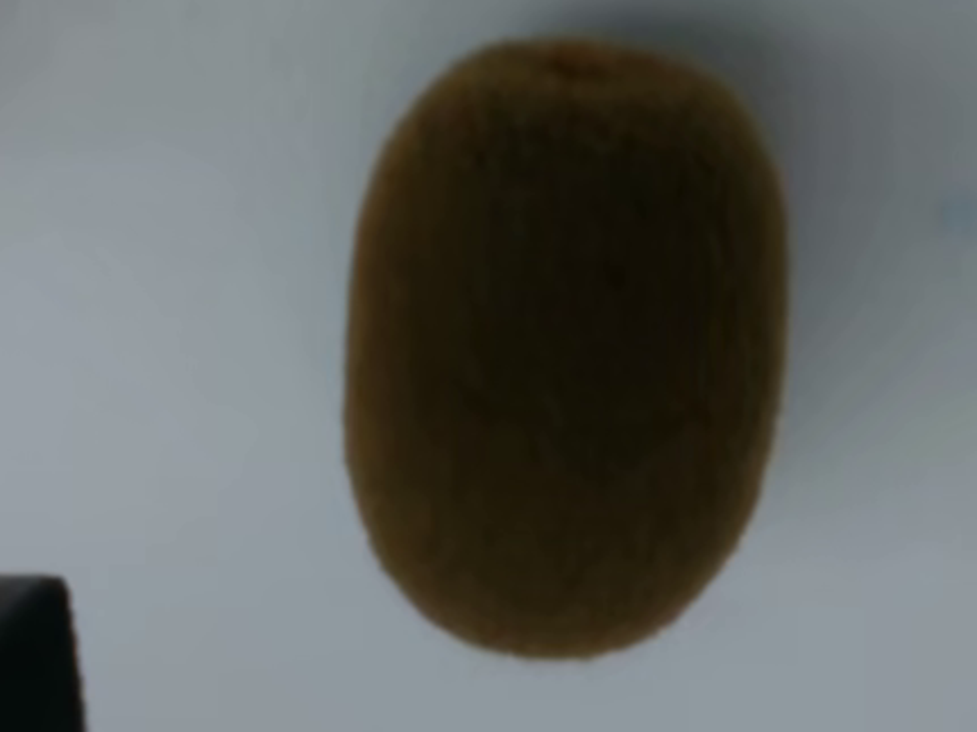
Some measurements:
Query: What width must the gripper clear to close on the brown kiwi?
(1) 5.3 centimetres
(2) 10.1 centimetres
Result: (1) 5.3 centimetres
Query: How long is the brown kiwi, as best you can tell?
(1) 2.2 centimetres
(2) 4.1 centimetres
(3) 1.2 centimetres
(4) 7.7 centimetres
Result: (4) 7.7 centimetres
Query: Let me know the depth of the brown kiwi.
(1) 10.7 centimetres
(2) 15.0 centimetres
(3) 21.1 centimetres
(4) 7.6 centimetres
Result: (2) 15.0 centimetres
